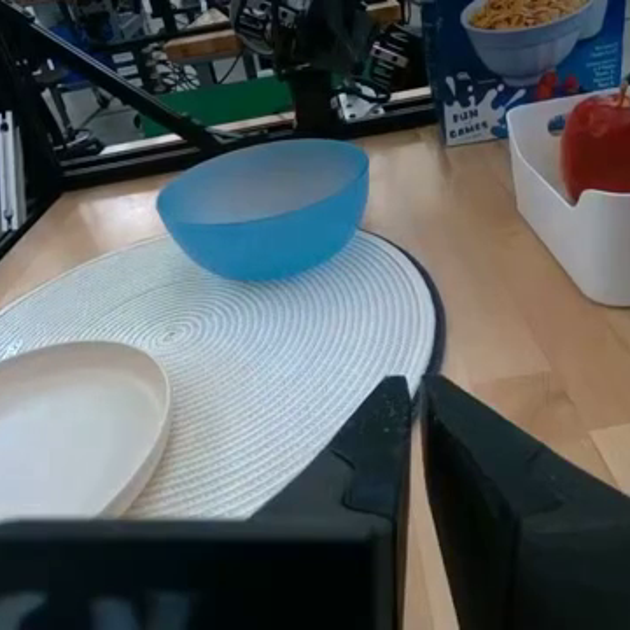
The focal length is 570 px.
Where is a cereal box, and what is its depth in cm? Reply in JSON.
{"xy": [517, 51], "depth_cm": 58.5}
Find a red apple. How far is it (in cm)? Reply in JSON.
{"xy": [613, 137], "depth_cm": 40.8}
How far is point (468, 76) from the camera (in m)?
0.608
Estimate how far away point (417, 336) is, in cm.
35.1
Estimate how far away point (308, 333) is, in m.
0.375
